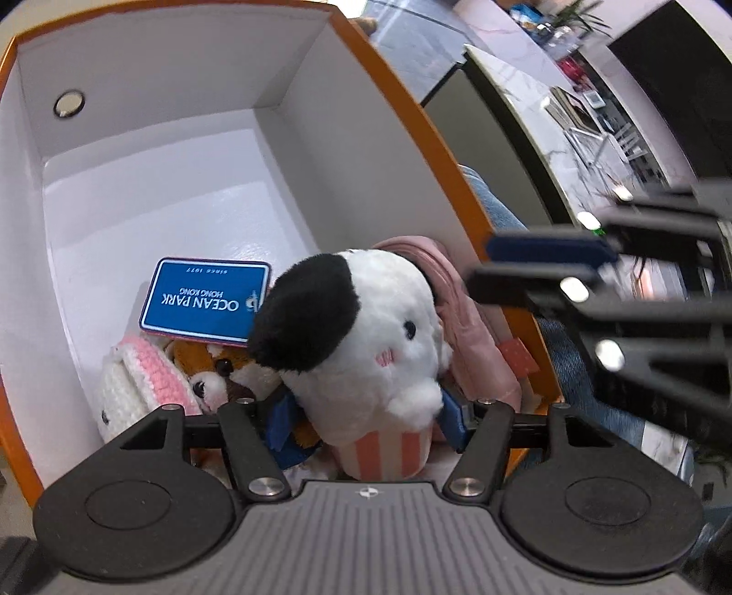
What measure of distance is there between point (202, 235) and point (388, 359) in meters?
0.15

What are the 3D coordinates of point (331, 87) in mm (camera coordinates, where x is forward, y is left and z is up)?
(197, 25, 148)

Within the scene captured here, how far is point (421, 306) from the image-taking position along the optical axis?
12.3cm

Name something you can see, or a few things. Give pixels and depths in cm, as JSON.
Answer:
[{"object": "brown fox plush", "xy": [219, 370], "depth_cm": 13.0}, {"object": "pink-and-white knitted toy", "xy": [133, 385], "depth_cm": 10.9}, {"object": "blue Ocean Park card", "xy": [206, 300], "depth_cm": 13.2}, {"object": "pink pouch", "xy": [476, 334], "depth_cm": 16.0}, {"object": "marble counter", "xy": [549, 118], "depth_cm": 60.6}]

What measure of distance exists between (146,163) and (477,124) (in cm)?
66.0

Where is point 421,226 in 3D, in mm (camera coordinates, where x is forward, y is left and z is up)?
(184, -29, 44)

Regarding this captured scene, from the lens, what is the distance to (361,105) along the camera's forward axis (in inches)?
7.33

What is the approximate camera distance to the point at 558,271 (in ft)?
0.36

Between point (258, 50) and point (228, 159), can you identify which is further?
point (228, 159)

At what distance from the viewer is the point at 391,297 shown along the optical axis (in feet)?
0.38

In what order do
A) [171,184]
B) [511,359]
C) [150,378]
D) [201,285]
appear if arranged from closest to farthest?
[150,378] < [201,285] < [511,359] < [171,184]

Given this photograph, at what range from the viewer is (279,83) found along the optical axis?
215 millimetres

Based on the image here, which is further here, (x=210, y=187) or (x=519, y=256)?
(x=210, y=187)

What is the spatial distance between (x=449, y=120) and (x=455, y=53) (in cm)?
141.0

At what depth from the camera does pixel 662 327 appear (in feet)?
0.24

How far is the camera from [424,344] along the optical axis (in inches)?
4.68

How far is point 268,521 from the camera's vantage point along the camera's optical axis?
0.05m

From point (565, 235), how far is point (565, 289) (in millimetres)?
40
